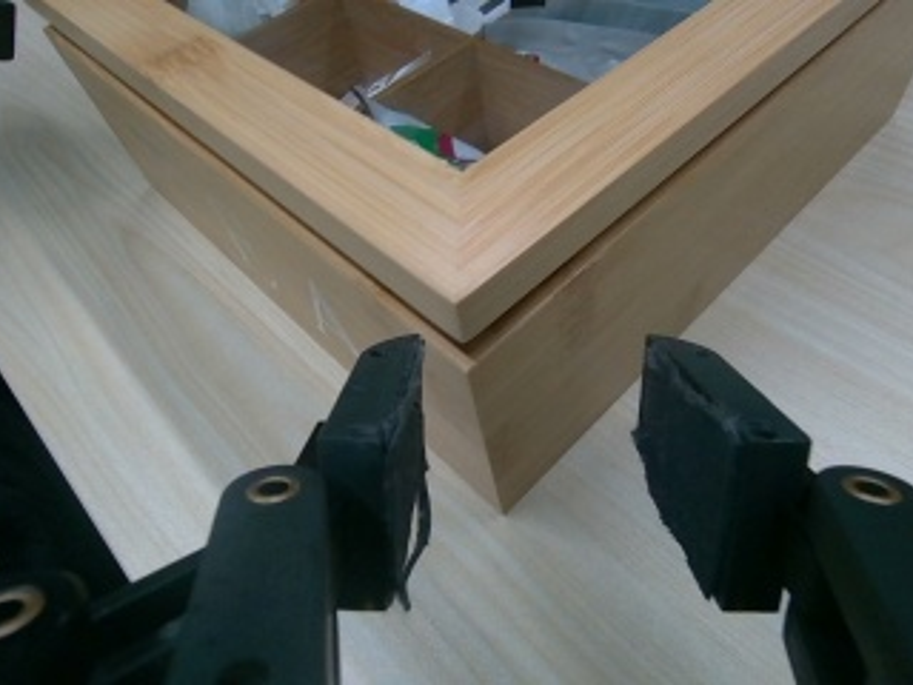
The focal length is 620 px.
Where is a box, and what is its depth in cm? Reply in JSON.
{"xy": [557, 249], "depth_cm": 11.1}
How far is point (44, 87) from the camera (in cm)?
35.6
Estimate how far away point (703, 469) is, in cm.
7.7
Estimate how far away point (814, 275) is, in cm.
20.9
